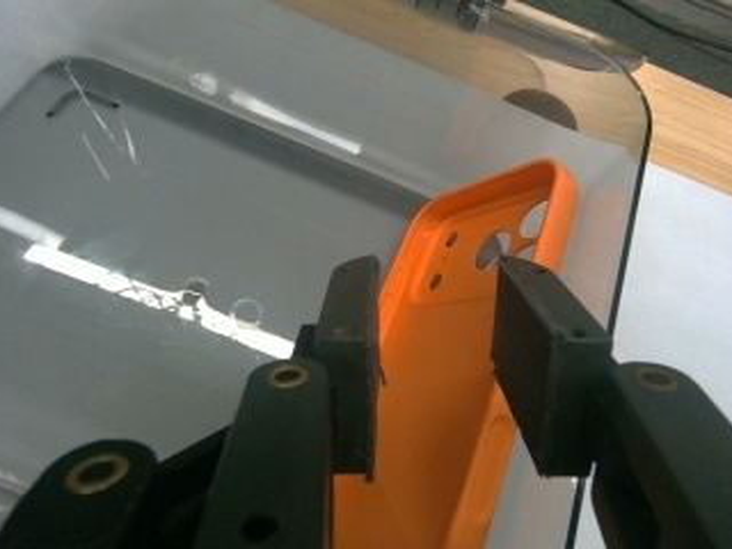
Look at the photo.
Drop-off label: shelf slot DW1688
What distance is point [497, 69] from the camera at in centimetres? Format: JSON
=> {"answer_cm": 26.3}
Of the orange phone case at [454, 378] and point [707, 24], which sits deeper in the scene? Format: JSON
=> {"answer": "point [707, 24]"}
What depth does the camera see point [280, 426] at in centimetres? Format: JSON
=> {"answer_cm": 6.1}
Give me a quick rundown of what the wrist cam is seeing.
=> A black two-jaw gripper is reaching into a clear plastic bin, with its jaws on either side of an orange phone case. The bin is otherwise mostly empty, with bright light reflections on its floor. Part of a wooden surface and something white show outside the bin.
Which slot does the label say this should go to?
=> The label says it goes to shelf slot DW1688.
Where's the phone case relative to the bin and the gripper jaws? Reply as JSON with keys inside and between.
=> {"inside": "clear plastic bin", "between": "gripper jaws"}
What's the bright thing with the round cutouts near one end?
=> a phone case
